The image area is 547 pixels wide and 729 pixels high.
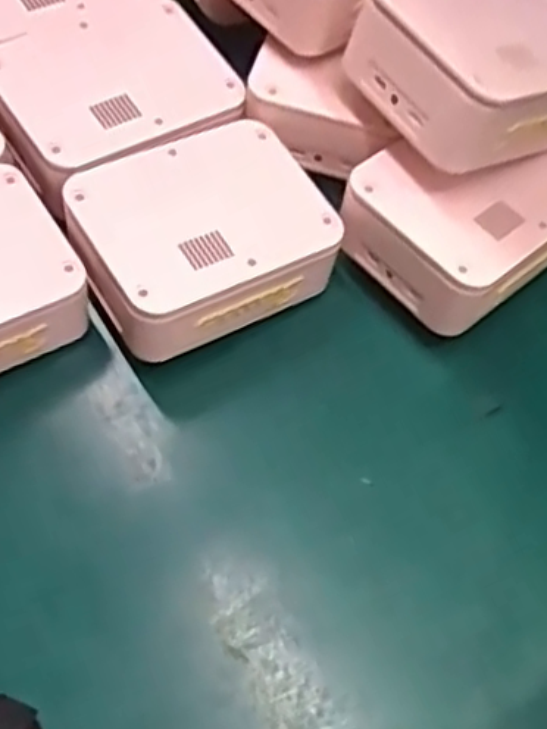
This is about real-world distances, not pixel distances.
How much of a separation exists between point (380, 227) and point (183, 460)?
163 mm

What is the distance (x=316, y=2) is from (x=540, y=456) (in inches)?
10.52

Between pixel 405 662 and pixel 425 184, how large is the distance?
10.11 inches

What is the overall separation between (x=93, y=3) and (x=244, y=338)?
0.720 ft

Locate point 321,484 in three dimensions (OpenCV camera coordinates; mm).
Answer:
(26, 65, 468)

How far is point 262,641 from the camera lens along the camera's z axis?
424 millimetres

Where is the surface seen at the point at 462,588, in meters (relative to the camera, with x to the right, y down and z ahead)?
(0.098, 0.117, 0.448)

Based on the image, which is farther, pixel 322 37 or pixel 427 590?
pixel 322 37

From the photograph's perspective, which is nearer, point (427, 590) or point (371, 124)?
point (427, 590)

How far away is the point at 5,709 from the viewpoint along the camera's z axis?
0.355 m

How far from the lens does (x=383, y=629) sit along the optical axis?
43.5 centimetres

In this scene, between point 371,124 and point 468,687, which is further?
point 371,124

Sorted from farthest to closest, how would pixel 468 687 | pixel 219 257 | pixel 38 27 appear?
pixel 38 27, pixel 219 257, pixel 468 687

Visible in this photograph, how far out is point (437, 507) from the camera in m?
0.467

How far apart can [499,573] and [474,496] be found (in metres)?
0.043

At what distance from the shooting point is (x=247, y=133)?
509 mm

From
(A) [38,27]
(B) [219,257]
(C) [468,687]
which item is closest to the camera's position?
(C) [468,687]

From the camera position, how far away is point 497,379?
1.637ft

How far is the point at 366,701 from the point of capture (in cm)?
41.6

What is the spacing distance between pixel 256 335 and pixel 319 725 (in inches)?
8.54

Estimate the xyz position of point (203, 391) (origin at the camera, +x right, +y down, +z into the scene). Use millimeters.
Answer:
(-39, 17, 491)

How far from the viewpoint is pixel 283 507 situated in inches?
18.20

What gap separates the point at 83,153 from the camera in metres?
0.493
